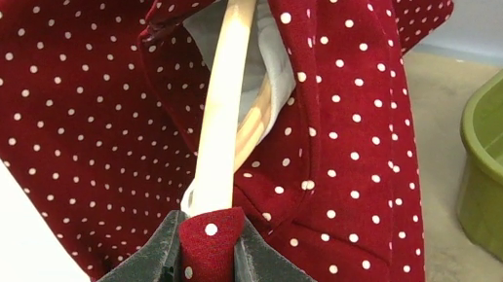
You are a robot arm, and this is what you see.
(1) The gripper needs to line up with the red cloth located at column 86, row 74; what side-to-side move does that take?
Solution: 6.0 cm to the left.
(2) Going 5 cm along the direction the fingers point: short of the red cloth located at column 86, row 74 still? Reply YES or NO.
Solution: YES.
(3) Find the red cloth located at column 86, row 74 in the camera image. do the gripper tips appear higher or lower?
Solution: Lower.
